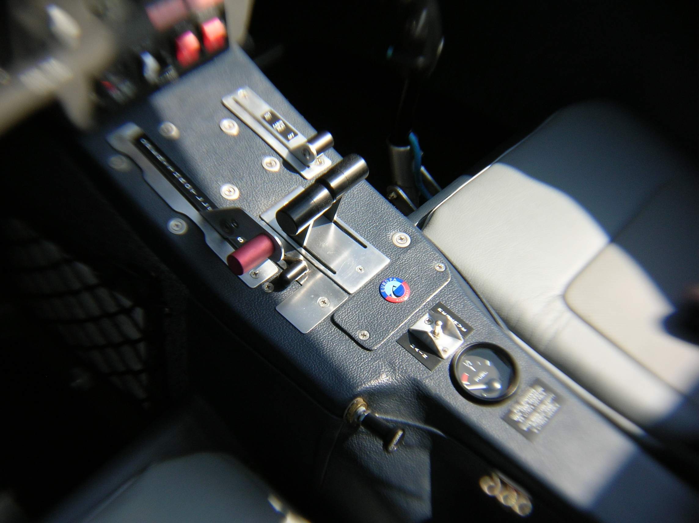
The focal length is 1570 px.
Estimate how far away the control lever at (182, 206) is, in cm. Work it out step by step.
Endpoints: (117, 130), (266, 280)
Physical span ≈ 18.5 cm
Span in pixels = sqrt((266 - 117)^2 + (280 - 130)^2) = 211 px
Depth = focal length * physical span / span in pixels = 1570 * 18.5 / 211 = 137.7 cm
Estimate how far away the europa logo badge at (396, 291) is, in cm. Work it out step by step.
Endpoints: (379, 289), (410, 289)
Physical span ≈ 2.7 cm
Span in pixels = 410 - 379 = 31 px
Depth = focal length * physical span / span in pixels = 1570 * 2.7 / 31 = 136.7 cm
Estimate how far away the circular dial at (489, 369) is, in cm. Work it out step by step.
Endpoints: (452, 373), (517, 373)
Physical span ≈ 5.5 cm
Span in pixels = 517 - 452 = 65 px
Depth = focal length * physical span / span in pixels = 1570 * 5.5 / 65 = 132.8 cm
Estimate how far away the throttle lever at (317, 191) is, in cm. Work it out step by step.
Endpoints: (280, 228), (364, 160)
Physical span ≈ 9.3 cm
Span in pixels = sqrt((364 - 280)^2 + (228 - 160)^2) = 108 px
Depth = focal length * physical span / span in pixels = 1570 * 9.3 / 108 = 135.2 cm
